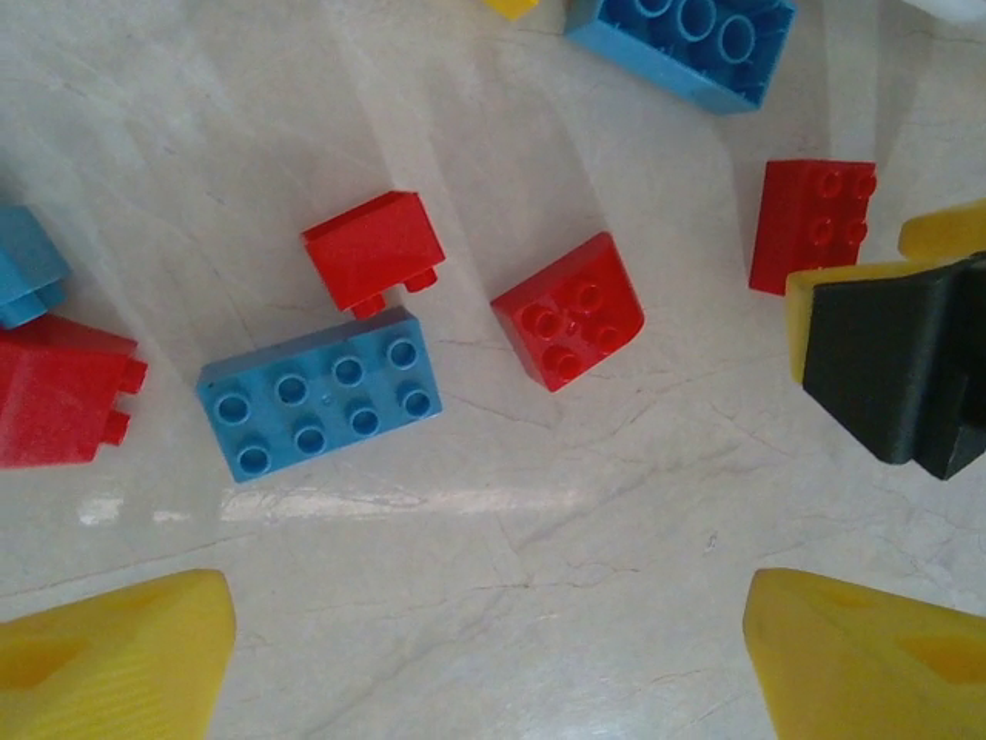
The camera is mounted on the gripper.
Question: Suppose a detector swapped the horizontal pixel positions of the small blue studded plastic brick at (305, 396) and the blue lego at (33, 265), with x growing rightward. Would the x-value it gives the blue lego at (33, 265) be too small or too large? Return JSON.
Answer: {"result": "too large"}

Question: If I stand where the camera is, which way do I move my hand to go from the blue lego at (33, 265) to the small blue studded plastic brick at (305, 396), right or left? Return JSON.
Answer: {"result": "right"}

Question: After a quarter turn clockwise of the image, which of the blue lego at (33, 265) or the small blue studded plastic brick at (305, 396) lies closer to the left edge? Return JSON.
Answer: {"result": "the small blue studded plastic brick"}

